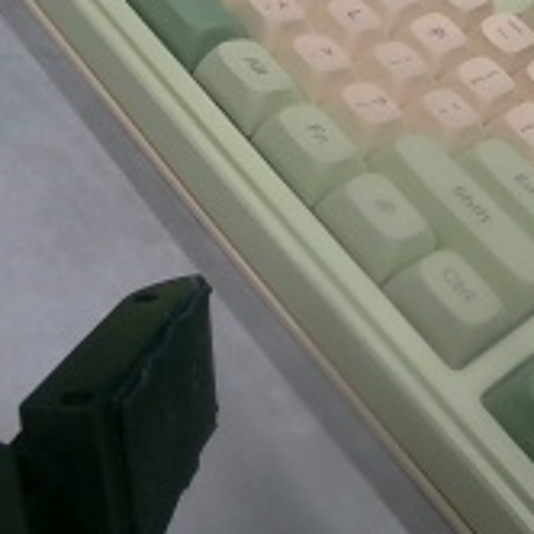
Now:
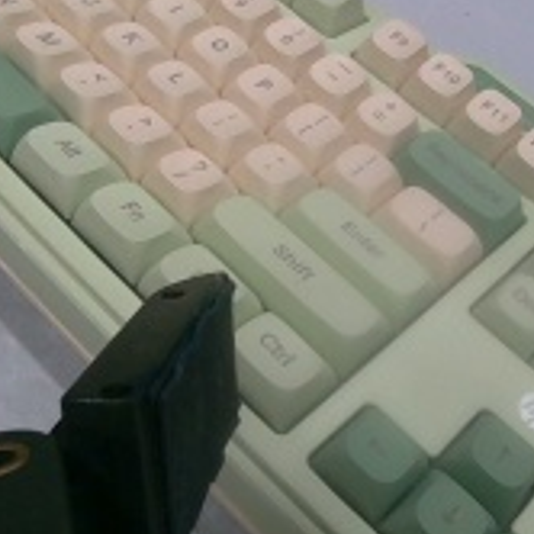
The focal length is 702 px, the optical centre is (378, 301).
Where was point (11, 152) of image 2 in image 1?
[197, 64]
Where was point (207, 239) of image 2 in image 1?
[387, 170]
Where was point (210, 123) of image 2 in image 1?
[389, 62]
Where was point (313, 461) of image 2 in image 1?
[486, 400]
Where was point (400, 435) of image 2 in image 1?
out of view
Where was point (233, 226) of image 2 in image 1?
[414, 161]
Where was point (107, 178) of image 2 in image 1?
[291, 99]
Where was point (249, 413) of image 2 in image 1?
[422, 348]
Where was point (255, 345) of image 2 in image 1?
[437, 280]
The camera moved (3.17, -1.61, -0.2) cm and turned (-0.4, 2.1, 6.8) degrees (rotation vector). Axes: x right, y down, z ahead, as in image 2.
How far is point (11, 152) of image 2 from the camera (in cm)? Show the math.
In image 1: (197, 64)
Lens distortion: small
With the camera's turn undone = (197, 64) rotated by (0.4, -2.1, -6.8) degrees = (141, 81)
Disparity in x = 141 - 11 = 130 px
Pixels from centre = 141 - 378 = -237 px
Depth = (focal length · move right - pixels from centre · move ahead) / disparity = (702 · 3.17 - (-237) · (-0.2)) / 130 = (2225.34 - 47.4) / 130 = 2177.94 / 130 = 16.8 cm
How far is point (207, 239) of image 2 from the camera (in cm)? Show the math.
In image 1: (387, 170)
Lens distortion: small
With the camera's turn undone = (387, 170) rotated by (0.4, -2.1, -6.8) degrees = (345, 166)
Disparity in x = 345 - 207 = 138 px
Pixels from centre = 345 - 378 = -33 px
Depth = (focal length · move right - pixels from centre · move ahead) / disparity = (702 · 3.17 - (-33) · (-0.2)) / 138 = (2225.34 - 6.6) / 138 = 2218.74 / 138 = 16.1 cm
